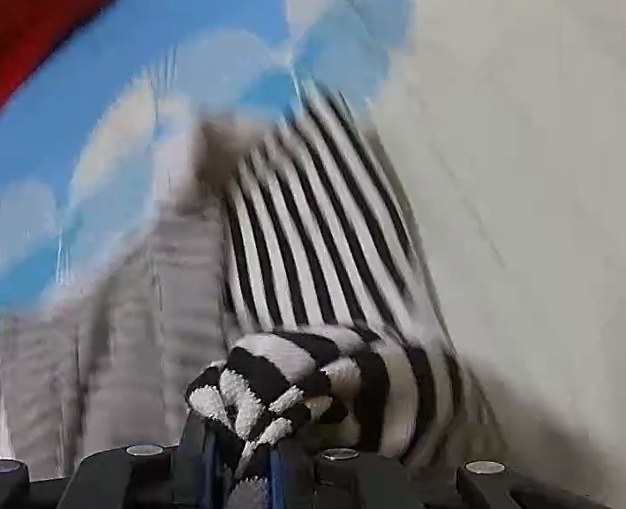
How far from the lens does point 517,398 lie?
320 mm

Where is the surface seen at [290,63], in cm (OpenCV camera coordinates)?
(-1.9, -17.4, 58.4)

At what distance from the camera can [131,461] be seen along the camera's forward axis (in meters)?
0.090

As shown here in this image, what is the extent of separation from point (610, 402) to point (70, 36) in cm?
96.5

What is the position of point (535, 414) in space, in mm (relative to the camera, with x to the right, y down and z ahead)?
(112, 78, 310)

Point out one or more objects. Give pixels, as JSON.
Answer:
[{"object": "striped garment", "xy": [321, 224]}]

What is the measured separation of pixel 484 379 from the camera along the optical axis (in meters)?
0.336

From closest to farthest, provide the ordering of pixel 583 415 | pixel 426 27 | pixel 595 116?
pixel 583 415, pixel 595 116, pixel 426 27

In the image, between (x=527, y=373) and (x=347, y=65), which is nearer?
(x=527, y=373)

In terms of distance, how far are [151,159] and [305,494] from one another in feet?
1.918

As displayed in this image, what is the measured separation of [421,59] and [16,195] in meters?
0.558

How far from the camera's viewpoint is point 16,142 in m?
0.882

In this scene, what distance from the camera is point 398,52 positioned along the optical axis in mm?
508

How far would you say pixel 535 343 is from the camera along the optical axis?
32.9 cm

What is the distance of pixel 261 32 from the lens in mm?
645

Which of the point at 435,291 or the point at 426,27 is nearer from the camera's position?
the point at 435,291

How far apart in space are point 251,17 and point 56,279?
342mm

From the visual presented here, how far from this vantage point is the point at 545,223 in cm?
36.1
